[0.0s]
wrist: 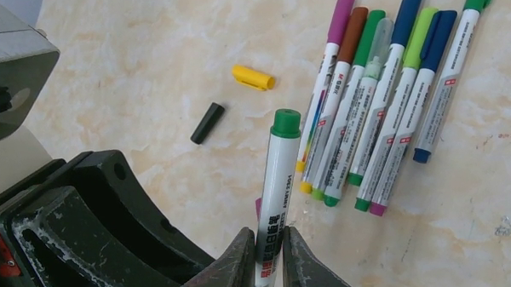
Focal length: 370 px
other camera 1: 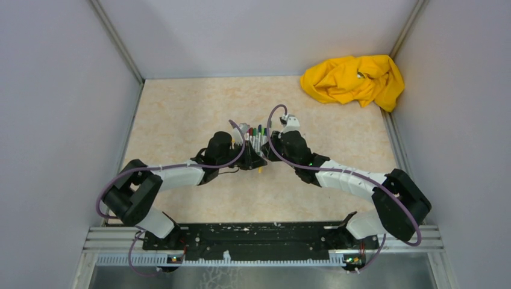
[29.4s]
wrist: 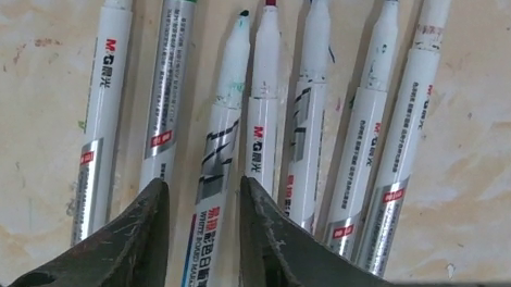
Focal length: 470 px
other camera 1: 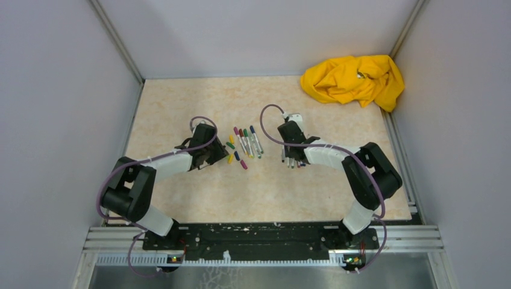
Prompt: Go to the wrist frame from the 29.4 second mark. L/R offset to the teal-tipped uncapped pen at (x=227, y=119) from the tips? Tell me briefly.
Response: About 0.7 centimetres right.

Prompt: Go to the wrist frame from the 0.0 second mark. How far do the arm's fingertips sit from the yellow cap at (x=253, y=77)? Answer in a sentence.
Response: The gap is 19.4 centimetres.

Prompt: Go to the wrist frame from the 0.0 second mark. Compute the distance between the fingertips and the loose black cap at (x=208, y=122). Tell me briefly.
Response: My estimate: 20.3 centimetres.

